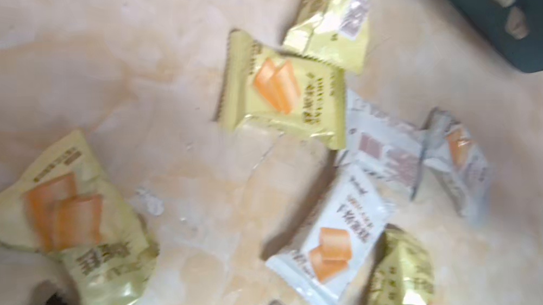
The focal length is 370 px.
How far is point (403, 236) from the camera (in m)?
0.25
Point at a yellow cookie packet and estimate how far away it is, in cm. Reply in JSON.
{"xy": [400, 297], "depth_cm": 23.1}
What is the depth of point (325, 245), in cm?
21.1
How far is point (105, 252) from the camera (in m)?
0.14
